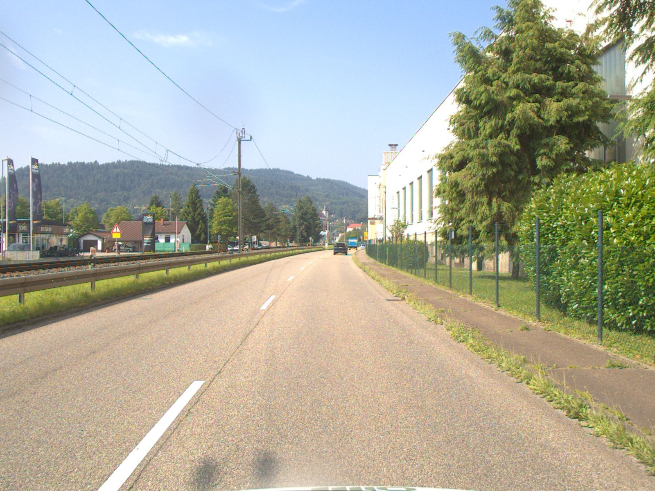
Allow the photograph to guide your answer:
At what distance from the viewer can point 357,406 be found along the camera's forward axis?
251 inches

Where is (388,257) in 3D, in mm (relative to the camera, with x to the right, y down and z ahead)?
(3959, 734, 43120)

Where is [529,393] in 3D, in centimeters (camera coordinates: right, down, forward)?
(214, 150, 701)

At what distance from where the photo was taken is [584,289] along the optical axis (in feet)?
36.3

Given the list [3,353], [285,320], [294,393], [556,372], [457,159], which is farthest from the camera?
[457,159]

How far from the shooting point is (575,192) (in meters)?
11.6

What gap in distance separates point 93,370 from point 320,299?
430 inches

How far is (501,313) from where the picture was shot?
14.0 meters

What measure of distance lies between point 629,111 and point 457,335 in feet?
14.3

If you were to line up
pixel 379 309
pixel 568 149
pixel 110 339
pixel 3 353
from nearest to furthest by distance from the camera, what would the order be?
pixel 3 353, pixel 110 339, pixel 379 309, pixel 568 149

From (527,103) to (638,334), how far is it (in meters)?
9.46

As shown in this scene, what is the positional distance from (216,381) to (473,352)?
4028mm

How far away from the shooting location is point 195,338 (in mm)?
10460

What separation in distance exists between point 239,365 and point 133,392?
1.78 m

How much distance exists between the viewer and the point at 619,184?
10.4m

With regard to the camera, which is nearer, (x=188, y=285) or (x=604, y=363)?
(x=604, y=363)

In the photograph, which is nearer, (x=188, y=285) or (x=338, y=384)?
(x=338, y=384)

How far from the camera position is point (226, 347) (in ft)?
31.6

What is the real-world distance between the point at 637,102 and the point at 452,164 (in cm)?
1818

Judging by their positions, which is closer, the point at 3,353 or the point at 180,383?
the point at 180,383

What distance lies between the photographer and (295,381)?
7492 millimetres

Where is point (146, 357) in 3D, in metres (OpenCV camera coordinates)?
(-2.43, 1.44, 8.91)

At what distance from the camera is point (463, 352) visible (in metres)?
9.68
